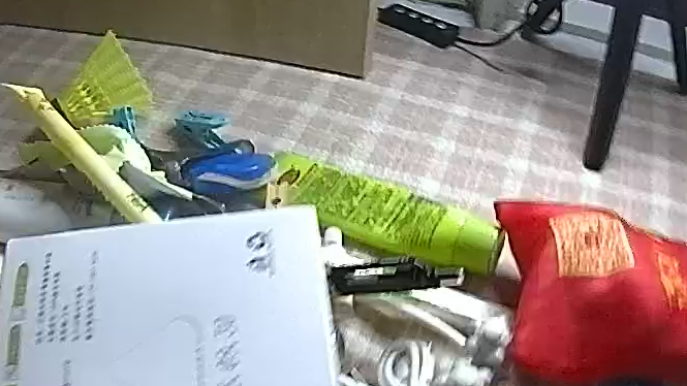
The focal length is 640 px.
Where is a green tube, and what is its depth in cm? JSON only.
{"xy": [398, 216], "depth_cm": 34.4}
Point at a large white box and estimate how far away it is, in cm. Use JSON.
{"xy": [170, 365], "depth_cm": 18.3}
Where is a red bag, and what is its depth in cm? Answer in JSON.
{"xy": [615, 303], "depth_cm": 25.6}
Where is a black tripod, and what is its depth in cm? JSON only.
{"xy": [625, 35], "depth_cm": 36.5}
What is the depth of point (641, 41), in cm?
49.1
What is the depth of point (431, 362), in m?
0.270
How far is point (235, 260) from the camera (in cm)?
20.2
